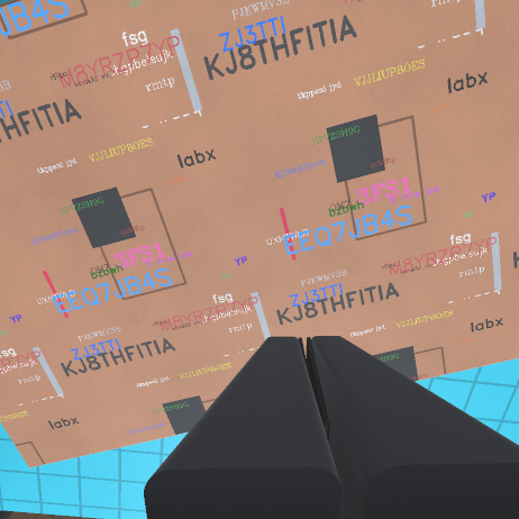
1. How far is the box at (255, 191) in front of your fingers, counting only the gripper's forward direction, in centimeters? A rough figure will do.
~6 centimeters
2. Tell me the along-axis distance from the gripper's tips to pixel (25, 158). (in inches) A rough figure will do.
~2 inches
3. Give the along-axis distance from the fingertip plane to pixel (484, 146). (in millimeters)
~57 millimeters
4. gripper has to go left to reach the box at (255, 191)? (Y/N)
Y
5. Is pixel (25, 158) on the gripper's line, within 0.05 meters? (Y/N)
N
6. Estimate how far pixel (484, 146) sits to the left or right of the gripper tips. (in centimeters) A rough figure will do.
right: 6 centimeters
